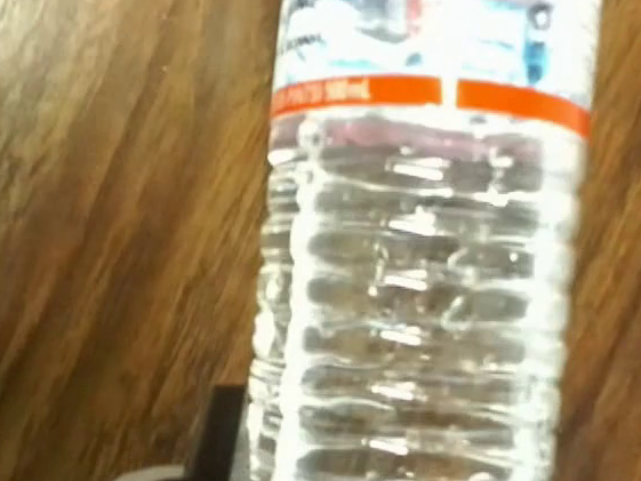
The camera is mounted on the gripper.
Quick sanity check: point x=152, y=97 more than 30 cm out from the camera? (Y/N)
N

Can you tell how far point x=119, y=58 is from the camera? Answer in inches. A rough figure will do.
7 in or so.

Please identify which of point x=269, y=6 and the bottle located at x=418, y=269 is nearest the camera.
The bottle located at x=418, y=269 is in front.

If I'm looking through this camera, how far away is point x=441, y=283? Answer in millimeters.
Around 139 mm.

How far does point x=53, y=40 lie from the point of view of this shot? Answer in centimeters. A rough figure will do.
The camera is 18 cm from point x=53, y=40.

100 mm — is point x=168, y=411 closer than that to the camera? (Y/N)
N

